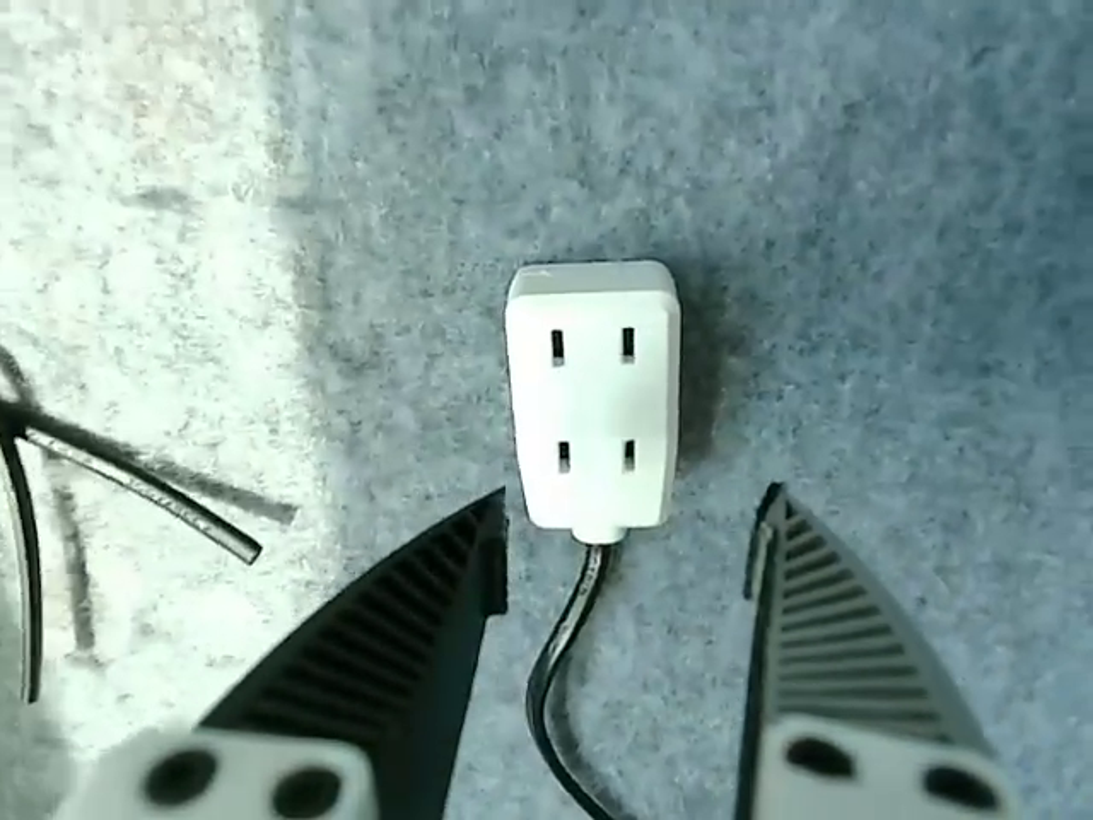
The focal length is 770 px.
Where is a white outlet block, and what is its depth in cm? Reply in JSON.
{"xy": [593, 393], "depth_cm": 13.6}
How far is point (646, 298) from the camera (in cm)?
13.0
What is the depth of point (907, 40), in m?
0.13
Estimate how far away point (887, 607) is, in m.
0.10
